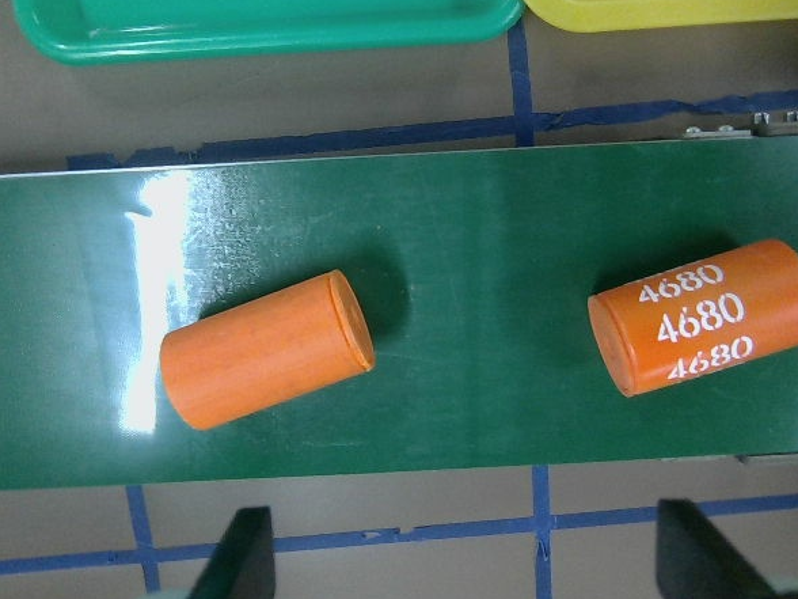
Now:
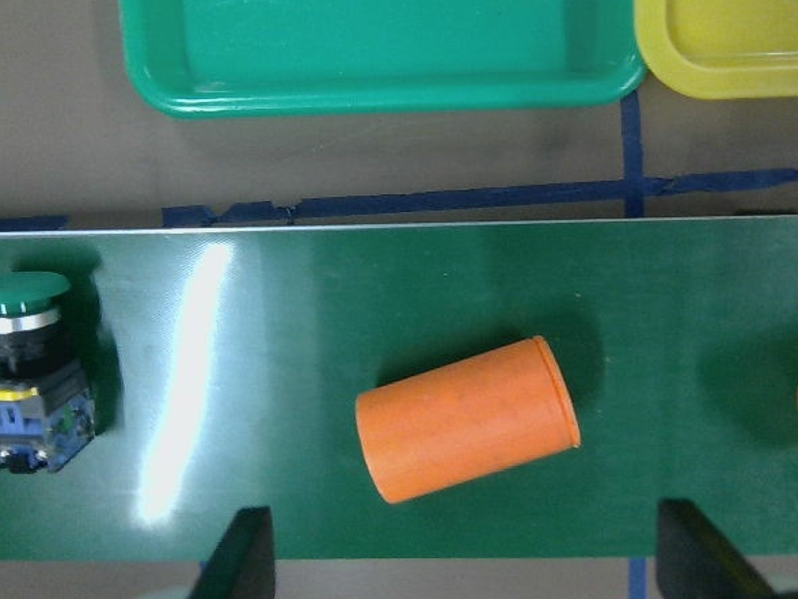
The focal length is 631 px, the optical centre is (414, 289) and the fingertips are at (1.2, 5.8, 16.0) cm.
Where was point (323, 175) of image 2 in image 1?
[221, 119]
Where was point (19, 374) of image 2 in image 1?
out of view
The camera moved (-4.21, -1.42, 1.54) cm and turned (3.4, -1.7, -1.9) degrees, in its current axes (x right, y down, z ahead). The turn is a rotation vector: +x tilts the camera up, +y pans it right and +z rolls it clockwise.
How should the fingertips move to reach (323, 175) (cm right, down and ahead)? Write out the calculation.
Same point in image 1: (221, 119)
Lens distortion: small
Without the rotation = (221, 119) rotated by (-3.4, 1.7, 1.9) degrees = (249, 154)
Parallax in x = 249 - 323 = -74 px
Pixels from centre = 249 - 414 = -165 px
Depth = (focal length * move right - pixels from centre * move ahead) / parallax = (631 * (-4.21) - (-165) * 1.54) / (-74) = (-2656.51 - (-254.1)) / (-74) = -2402.41 / (-74) = 32.5 cm
Right of the camera = (x - centre x) * depth / focal length = (323 - 414) * 32.5 / 631 = -4.7 cm
Down from the camera = (y - centre y) * depth / focal length = (175 - 289) * 32.5 / 631 = -5.9 cm
Offset = (right, down, depth) - fingertips = (-4.7, -5.9, 32.5) - (1.2, 5.8, 16.0) = (-5.9, -11.7, 16.5) cm
If I closed now, would that point be between the fingertips? no
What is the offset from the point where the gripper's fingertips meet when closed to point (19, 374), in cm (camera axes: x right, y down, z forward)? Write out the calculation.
Same point in image 1: out of view, so can't triangulate
Depth by eye ≈ 24.7 cm
Right of the camera = (x - centre x) * depth / focal length = (19 - 414) * 24.7 / 631 = -15.5 cm
Down from the camera = (y - centre y) * depth / focal length = (374 - 289) * 24.7 / 631 = 3.3 cm
Offset = (right, down, depth) - fingertips = (-15.5, 3.3, 24.7) - (1.2, 5.8, 16.0) = (-16.7, -2.5, 8.7) cm
If I closed now, would that point be between the fingertips? no
